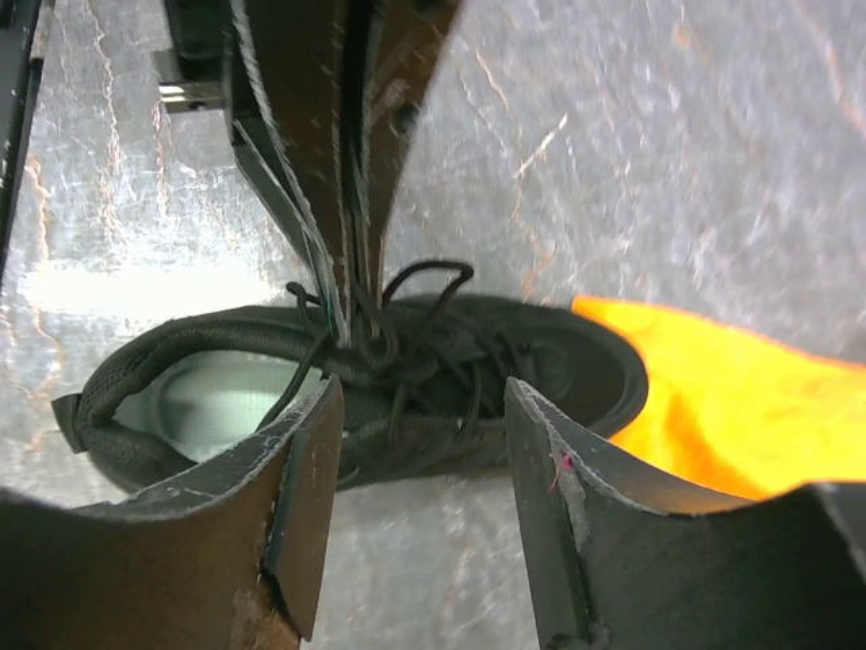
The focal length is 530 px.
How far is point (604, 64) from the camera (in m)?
0.396
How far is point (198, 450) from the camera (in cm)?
23.3
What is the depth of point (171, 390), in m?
0.233
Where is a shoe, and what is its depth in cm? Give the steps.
Pixel: (184, 392)
Edge pixels: (56, 417), (627, 343)
Apparent size = sqrt((627 - 56)^2 + (417 - 343)^2) = 576 px
Real size: about 25.7 cm
Depth = focal length * real size / apparent size = 530 * 25.7 / 576 = 23.6 cm
